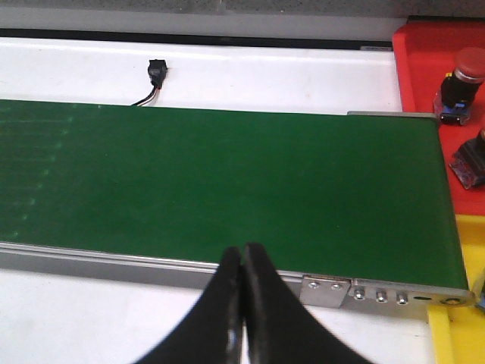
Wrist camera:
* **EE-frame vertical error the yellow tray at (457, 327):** Down: 15 centimetres.
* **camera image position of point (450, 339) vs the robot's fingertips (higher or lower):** Lower.
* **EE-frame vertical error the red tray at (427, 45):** Up: 6 centimetres.
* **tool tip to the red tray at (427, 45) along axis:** 39 centimetres.
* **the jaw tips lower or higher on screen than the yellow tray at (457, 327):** Higher.
